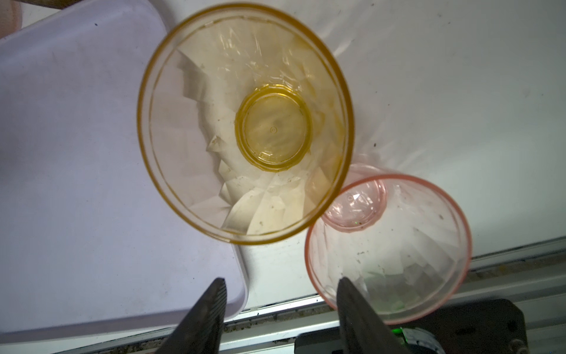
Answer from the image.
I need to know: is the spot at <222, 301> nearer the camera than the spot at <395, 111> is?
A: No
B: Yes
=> B
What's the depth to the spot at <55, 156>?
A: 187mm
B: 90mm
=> A
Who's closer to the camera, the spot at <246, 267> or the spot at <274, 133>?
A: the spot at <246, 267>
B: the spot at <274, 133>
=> B
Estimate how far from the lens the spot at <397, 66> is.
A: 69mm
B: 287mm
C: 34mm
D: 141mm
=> D
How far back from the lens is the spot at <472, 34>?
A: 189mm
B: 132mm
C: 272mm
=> B
